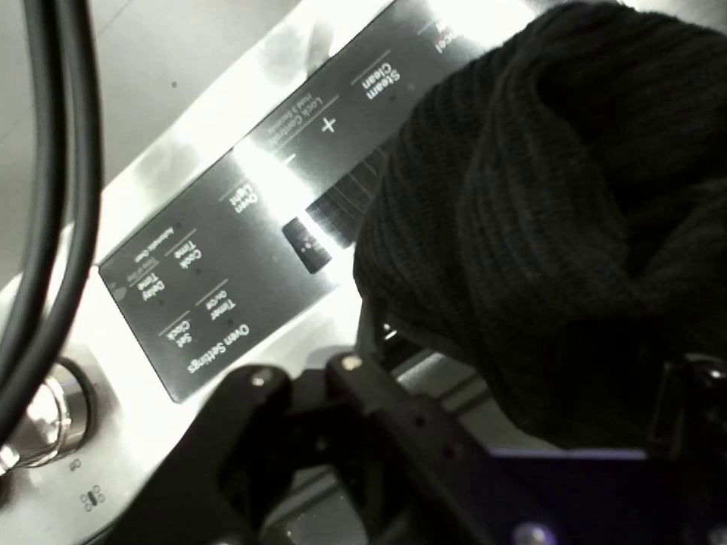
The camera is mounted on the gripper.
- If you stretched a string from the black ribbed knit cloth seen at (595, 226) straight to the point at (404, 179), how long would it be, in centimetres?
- It's about 5.2 cm.
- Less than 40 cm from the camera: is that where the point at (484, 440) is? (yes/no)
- yes
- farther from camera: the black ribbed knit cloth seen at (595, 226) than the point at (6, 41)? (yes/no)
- no
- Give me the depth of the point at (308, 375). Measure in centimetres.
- Looks like 12.7 cm.
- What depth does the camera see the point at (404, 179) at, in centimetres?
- Roughly 15.0 cm.
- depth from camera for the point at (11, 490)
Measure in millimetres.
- It's about 305 mm away.
